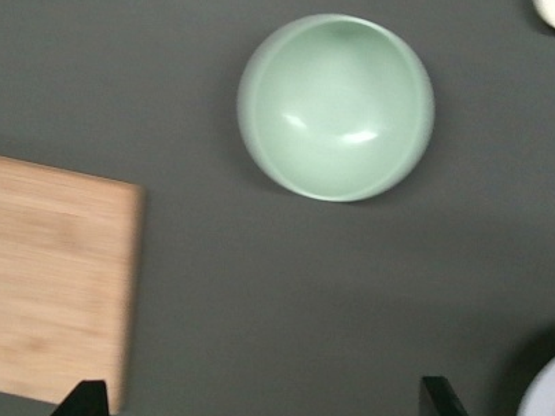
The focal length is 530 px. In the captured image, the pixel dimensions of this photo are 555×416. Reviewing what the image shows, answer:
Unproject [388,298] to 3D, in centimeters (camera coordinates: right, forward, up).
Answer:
(10.1, 47.9, -8.2)

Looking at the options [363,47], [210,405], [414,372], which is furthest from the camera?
[210,405]

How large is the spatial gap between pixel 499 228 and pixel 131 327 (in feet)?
1.16

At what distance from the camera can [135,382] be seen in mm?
534

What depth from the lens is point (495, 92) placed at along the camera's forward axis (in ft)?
1.39

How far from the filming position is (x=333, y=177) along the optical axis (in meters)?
0.43

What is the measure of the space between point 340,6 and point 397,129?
10.9cm

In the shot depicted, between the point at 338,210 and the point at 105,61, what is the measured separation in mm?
236

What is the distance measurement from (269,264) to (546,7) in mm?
307

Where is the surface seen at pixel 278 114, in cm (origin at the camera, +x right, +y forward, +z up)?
(0.1, 42.8, 7.5)

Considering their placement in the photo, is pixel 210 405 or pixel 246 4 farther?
pixel 210 405

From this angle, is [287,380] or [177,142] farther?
[287,380]

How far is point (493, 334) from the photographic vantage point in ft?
1.56

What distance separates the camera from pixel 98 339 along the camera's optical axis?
0.51 metres

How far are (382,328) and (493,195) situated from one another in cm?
15.6

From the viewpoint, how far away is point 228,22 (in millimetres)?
434

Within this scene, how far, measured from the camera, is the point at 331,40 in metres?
0.41

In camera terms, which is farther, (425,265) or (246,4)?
(425,265)

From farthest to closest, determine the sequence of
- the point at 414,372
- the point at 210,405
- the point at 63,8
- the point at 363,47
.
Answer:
the point at 210,405, the point at 414,372, the point at 63,8, the point at 363,47

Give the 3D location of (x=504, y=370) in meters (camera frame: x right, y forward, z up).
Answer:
(0.212, 0.483, -0.151)

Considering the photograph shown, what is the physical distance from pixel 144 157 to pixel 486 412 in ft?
1.30

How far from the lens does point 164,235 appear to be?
489 mm

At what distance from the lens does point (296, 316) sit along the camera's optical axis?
1.621 feet
